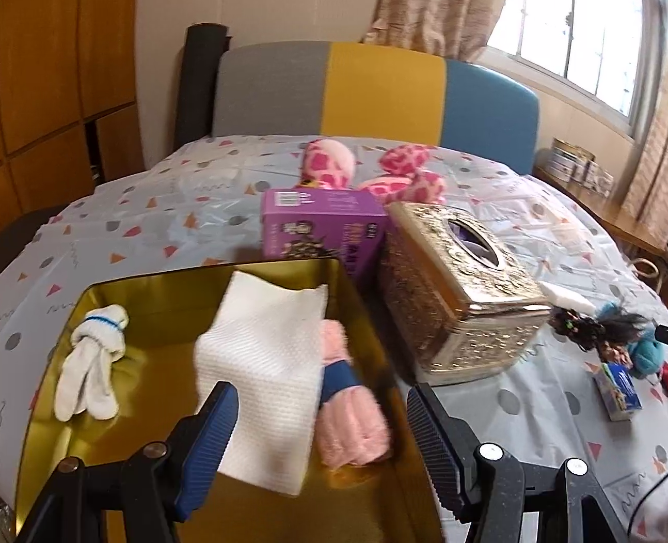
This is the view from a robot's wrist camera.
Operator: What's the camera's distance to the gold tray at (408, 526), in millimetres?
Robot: Close to 160 mm.
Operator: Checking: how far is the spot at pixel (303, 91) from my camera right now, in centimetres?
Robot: Approximately 91.8 cm.
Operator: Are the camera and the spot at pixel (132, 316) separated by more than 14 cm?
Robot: Yes.
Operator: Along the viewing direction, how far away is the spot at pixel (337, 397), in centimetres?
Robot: The depth is 20.8 cm.
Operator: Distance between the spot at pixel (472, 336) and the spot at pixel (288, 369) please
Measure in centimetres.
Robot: About 14.3 cm.
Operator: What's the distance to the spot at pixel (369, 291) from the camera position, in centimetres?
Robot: 36.4 cm or so.
